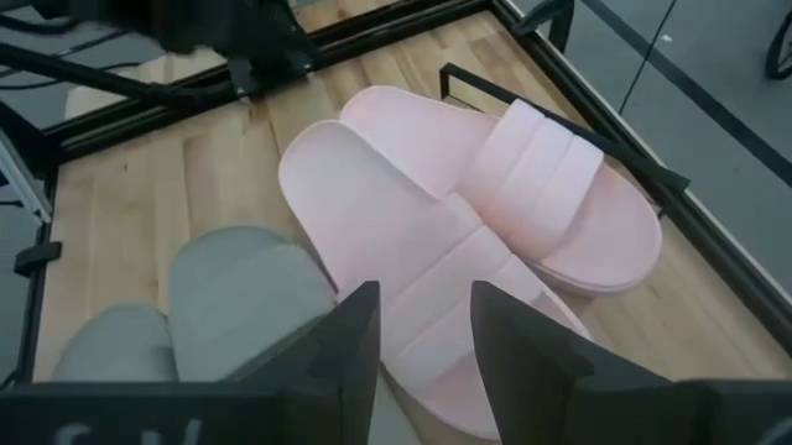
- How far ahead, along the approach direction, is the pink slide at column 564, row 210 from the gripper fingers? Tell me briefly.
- 12.9 cm from the fingertips.
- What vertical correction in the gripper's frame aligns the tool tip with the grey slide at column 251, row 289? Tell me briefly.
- The gripper should go 6.7 cm down.
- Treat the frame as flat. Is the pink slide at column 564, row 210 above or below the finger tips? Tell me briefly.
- The pink slide at column 564, row 210 appears above the finger tips in the frame.
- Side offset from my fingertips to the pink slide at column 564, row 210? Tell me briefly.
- 9.1 cm right, approximately.
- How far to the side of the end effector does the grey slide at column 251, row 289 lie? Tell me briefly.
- For the grey slide at column 251, row 289: 9.7 cm left.
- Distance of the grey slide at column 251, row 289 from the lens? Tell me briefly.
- 24.5 cm from the camera.
